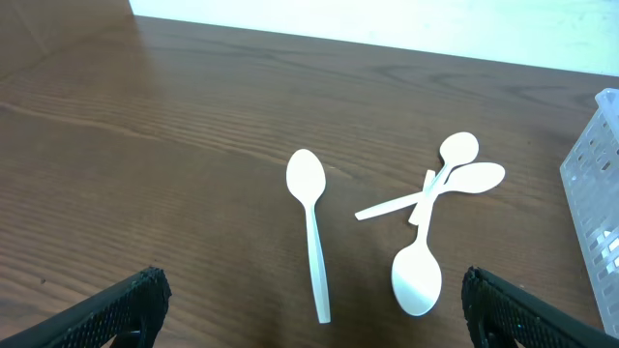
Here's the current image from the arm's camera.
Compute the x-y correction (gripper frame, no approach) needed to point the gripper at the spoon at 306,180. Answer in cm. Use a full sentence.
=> To line the gripper up with the spoon at 306,180 in its own frame, it should move 0.5 cm left and 6.6 cm down.
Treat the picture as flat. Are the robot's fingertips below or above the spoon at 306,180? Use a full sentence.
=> The robot's fingertips appear below the spoon at 306,180 in the picture.
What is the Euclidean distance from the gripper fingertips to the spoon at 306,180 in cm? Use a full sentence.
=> From the end effector fingertips to the spoon at 306,180 it is 21.1 cm.
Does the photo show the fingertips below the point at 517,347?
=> No.
